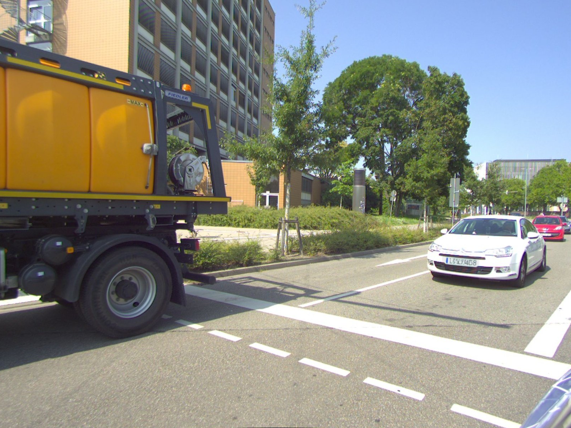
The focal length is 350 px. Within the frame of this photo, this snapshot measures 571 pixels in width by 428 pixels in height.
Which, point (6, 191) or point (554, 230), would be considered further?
point (554, 230)

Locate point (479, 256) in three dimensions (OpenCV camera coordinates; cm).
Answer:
(394, 82, 729)

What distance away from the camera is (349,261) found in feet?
35.1

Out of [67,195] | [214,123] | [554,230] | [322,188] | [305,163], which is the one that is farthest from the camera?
[322,188]

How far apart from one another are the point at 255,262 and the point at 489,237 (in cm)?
548

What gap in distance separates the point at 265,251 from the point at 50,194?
27.4ft

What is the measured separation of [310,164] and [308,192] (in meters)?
29.9

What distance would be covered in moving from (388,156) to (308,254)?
99.0 feet

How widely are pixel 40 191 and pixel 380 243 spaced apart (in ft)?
41.0

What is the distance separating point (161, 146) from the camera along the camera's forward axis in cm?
650

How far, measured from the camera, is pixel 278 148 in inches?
401

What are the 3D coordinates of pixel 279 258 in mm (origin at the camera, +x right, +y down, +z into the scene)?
(-163, 1221, 10210)

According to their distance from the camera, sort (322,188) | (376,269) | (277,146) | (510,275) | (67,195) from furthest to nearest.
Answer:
(322,188) → (277,146) → (376,269) → (510,275) → (67,195)

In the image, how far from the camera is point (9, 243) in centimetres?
362

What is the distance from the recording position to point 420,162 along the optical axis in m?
19.4

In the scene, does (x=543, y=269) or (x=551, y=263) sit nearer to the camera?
(x=543, y=269)

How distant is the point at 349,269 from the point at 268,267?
210cm

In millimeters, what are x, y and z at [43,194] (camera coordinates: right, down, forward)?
(-2462, -193, 3566)

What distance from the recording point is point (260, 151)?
10715mm

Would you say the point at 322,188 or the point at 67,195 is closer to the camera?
the point at 67,195

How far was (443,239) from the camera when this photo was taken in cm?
797

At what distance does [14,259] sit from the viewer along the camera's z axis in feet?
11.8

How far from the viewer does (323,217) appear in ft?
75.7
